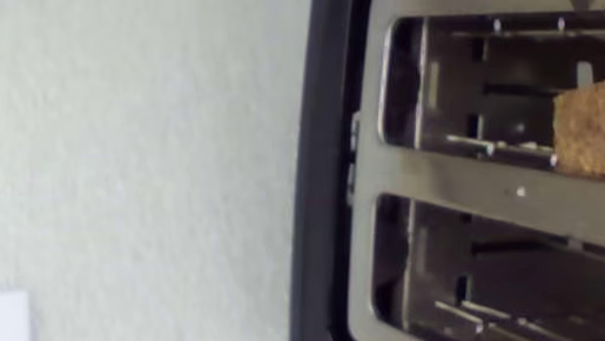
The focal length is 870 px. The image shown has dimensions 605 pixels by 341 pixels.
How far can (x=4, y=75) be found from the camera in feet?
1.335

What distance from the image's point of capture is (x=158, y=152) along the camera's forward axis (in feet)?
1.445

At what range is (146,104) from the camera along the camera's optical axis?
44.1cm

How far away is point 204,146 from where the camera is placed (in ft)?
1.485

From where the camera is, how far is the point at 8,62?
40.9 cm

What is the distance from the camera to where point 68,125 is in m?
0.420

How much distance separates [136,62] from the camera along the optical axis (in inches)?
17.43

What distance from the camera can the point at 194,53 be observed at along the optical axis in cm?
45.9

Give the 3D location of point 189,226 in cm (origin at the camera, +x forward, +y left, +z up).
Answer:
(44.1, 5.7, -2.8)

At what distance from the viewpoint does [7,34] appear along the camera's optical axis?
0.411 meters

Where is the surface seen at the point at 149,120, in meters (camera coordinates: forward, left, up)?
(0.441, 0.077, 0.025)

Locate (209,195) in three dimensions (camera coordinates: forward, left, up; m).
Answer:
(0.449, 0.048, -0.013)
